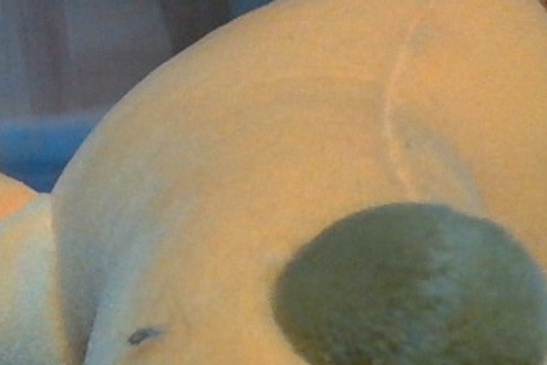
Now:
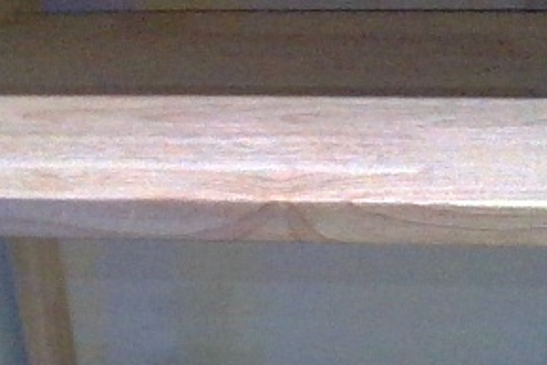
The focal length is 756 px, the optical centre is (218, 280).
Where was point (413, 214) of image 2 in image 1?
out of view
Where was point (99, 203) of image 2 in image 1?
out of view
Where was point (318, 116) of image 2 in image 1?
out of view
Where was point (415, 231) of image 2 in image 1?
out of view
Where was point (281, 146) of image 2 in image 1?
out of view
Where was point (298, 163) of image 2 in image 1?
out of view
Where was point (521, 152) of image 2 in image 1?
out of view
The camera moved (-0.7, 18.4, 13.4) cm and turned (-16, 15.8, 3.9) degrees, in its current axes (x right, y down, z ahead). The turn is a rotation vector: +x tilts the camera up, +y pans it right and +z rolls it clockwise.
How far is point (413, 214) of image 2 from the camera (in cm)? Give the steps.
Same point in image 1: out of view, so can't triangulate
Estimated depth ~ 25.8 cm
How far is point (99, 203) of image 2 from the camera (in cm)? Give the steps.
Same point in image 1: out of view, so can't triangulate
Estimated depth ~ 26.6 cm
